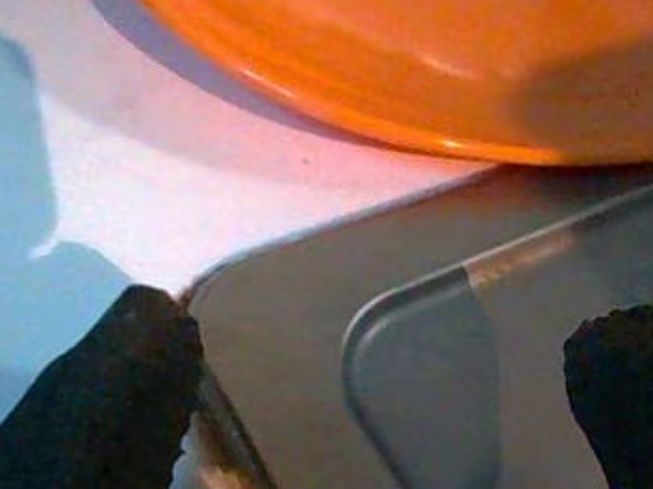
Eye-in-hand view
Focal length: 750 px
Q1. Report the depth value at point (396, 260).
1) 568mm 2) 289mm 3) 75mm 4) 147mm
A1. 4) 147mm

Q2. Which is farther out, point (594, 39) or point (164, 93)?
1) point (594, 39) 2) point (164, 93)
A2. 1) point (594, 39)

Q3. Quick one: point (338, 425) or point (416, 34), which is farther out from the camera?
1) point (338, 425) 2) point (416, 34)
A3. 2) point (416, 34)

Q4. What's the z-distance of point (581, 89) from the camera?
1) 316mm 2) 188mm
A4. 2) 188mm

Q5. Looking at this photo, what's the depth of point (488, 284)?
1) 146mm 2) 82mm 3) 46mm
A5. 1) 146mm

